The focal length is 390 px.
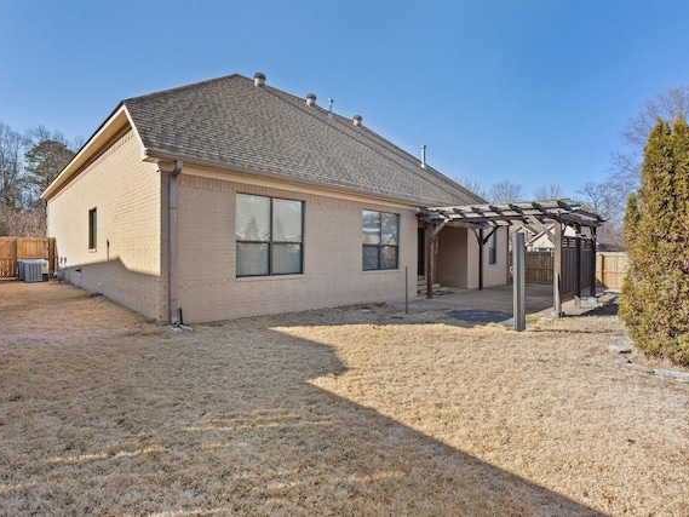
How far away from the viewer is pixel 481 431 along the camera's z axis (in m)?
3.25

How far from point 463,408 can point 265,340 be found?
3661 mm

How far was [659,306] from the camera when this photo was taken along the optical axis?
510cm

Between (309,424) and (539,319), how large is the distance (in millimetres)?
7339

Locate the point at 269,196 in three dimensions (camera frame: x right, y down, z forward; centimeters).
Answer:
(-165, -136, 866)

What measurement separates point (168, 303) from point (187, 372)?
281 cm

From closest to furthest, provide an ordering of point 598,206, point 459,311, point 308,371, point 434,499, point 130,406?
point 434,499 < point 130,406 < point 308,371 < point 459,311 < point 598,206

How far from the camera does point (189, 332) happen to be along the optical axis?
6859 millimetres

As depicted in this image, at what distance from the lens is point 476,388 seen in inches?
169

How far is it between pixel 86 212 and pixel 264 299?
7.76 metres

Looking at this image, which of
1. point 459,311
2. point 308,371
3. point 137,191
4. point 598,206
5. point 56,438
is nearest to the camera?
point 56,438

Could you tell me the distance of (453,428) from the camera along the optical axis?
3.32 meters

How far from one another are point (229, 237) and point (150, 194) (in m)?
1.65

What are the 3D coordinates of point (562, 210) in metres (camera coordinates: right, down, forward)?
(5.21, -1.16, 9.14)

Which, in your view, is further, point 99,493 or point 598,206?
point 598,206

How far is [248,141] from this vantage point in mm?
9063

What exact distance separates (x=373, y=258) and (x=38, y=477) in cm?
930

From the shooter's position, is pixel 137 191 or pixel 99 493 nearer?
pixel 99 493

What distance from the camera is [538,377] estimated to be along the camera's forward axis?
15.3ft

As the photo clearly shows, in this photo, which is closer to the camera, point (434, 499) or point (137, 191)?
point (434, 499)

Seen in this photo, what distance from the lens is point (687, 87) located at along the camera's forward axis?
20.1m

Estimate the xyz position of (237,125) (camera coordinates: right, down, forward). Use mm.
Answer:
(-2584, -3242, 9576)

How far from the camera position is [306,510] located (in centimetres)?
226
